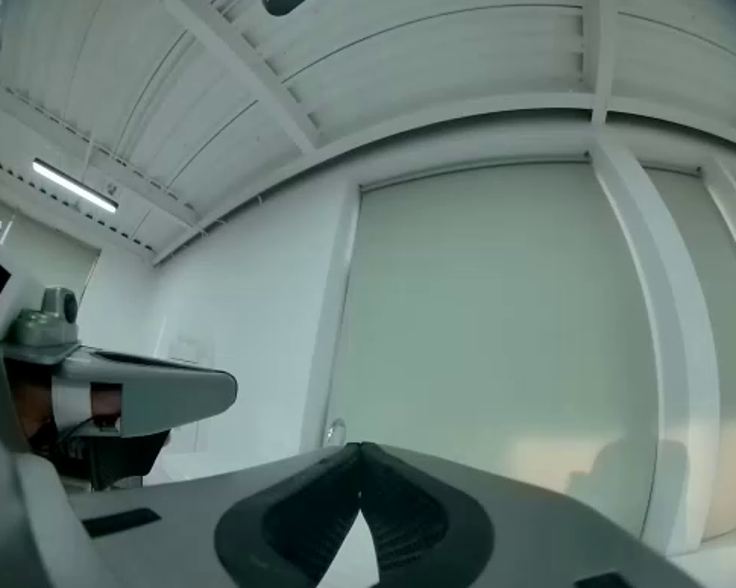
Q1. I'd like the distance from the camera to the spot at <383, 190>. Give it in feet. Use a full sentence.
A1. From the viewpoint of this photo, the spot at <383, 190> is 5.2 ft away.

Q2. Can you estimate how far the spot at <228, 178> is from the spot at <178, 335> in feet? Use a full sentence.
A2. The Euclidean distance from the spot at <178, 335> to the spot at <228, 178> measures 5.3 ft.

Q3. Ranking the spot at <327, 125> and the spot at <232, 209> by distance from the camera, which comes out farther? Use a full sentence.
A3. Of the pair the spot at <327, 125> and the spot at <232, 209>, the one farther out is the spot at <232, 209>.

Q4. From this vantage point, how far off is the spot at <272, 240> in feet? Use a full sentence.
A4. Seen from the camera, the spot at <272, 240> lies at a depth of 5.3 ft.

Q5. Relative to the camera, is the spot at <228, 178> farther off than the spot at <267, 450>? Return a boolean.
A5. True

